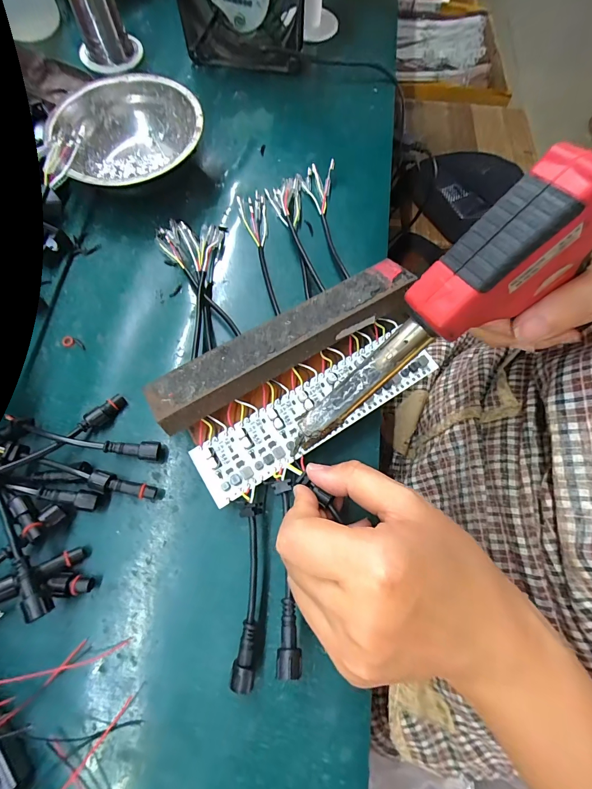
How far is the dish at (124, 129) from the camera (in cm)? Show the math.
Edge pixels: (44, 129), (203, 129)
Real span ≈ 14.0 cm
Span in pixels = 203 - 44 = 159 px
Focal length ≈ 340 px
Depth = focal length × real span / span in pixels = 340 × 14.0 / 159 = 29.9 cm
